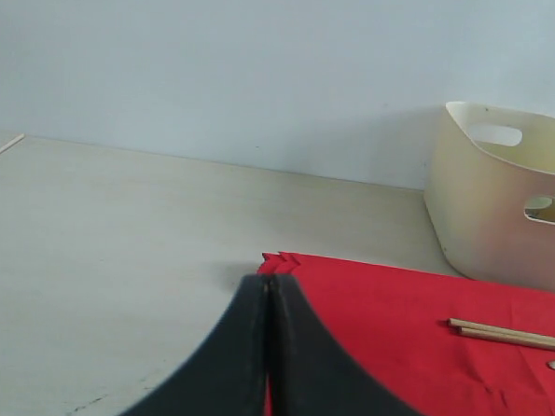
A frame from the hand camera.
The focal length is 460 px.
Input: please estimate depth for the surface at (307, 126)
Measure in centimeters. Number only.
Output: 67.0
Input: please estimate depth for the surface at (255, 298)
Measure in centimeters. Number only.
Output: 10.0
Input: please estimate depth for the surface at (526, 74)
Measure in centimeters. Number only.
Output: 61.8
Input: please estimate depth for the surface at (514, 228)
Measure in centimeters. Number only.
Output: 47.3
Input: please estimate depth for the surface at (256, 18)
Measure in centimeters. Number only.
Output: 59.8
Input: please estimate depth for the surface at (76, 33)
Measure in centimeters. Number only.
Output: 62.2
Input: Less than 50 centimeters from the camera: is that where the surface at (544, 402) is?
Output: yep
